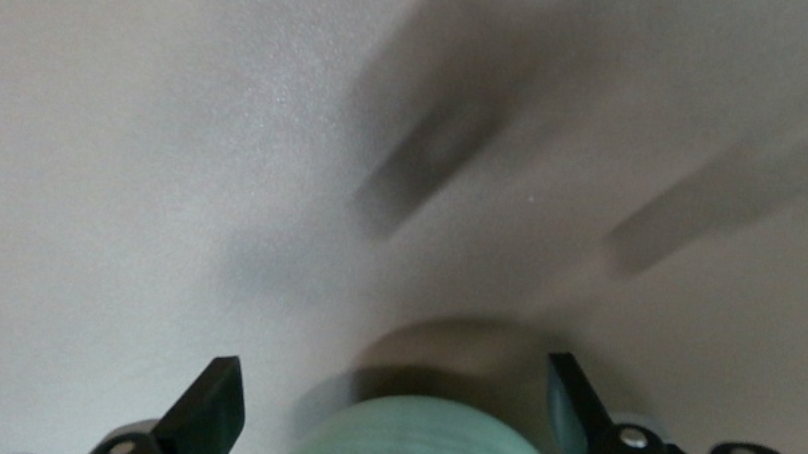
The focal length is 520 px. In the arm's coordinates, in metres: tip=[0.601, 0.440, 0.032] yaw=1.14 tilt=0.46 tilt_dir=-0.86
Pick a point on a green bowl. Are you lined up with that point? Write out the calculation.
Green bowl: pixel (398, 443)
Where the gripper would land: (420, 282)
Error right in the image ≈ -0.001 m
Error up in the image ≈ -0.045 m
Image right, in the arm's axes = (cos(yaw), sin(yaw)) = (cos(1.14), sin(1.14)) = (0.418, 0.909)
Image up, in the arm's axes = (-sin(yaw), cos(yaw)) = (-0.909, 0.418)
Move = error right × image right + error up × image up = -0.001 × (0.418, 0.909) + (-0.045) × (-0.909, 0.418) = (0.040, -0.020) m
New position = tip + move = (0.601, 0.440) + (0.040, -0.020) = (0.641, 0.420) m
Distance to move = √(0.040² + (-0.020)²) = 0.045 m
Lined up (within 0.02 m)? 0.045 ≥ 0.02, so no
